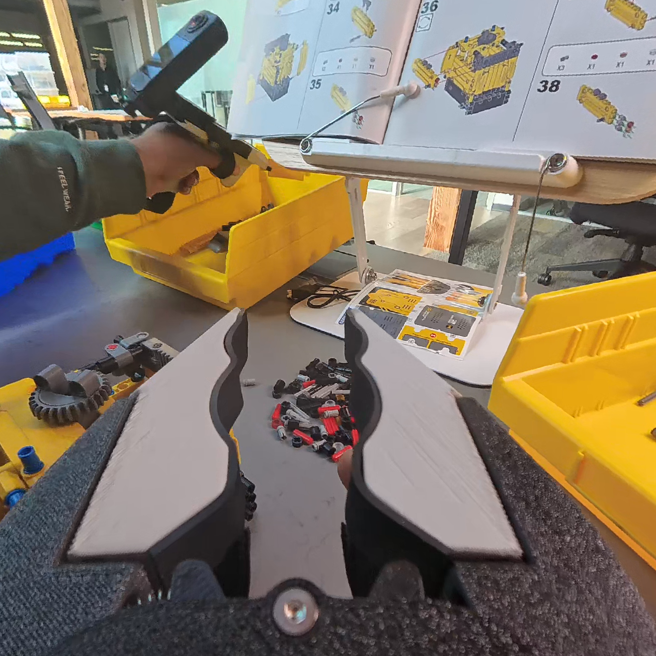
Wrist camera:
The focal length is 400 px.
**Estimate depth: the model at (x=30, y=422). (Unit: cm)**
14.3cm

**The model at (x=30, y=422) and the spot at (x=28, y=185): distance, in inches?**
10.7in

